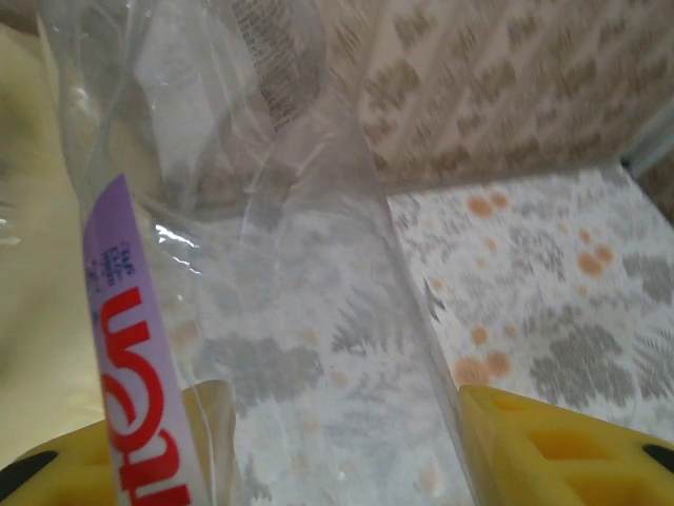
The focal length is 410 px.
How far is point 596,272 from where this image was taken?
598 millimetres

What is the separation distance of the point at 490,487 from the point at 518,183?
0.666 m

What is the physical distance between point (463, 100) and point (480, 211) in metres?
0.170

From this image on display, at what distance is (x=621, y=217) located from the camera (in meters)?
0.673

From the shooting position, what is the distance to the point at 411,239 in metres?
0.565

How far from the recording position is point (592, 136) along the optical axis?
0.702 metres

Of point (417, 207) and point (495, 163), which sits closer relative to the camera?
point (417, 207)

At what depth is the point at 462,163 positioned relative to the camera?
2.132 feet

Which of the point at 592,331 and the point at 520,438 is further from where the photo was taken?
the point at 592,331

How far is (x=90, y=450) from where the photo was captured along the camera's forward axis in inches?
2.57

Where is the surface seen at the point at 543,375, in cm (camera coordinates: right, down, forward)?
(24.6, 14.8, 49.3)

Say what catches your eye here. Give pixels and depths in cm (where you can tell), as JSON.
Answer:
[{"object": "flowered tabletop", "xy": [527, 265], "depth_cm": 58.0}, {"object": "pale purple label", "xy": [127, 401], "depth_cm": 7.8}, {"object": "bin", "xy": [32, 265]}, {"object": "crushed clear bottle", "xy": [264, 211]}]

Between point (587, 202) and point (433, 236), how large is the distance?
11.95 inches

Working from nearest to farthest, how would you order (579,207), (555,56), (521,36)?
(521,36) → (555,56) → (579,207)

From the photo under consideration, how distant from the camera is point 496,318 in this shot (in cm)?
52.3

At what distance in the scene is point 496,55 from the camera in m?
0.482

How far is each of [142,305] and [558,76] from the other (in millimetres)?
625

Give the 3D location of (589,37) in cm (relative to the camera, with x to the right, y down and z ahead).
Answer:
(30.8, -26.7, 50.2)
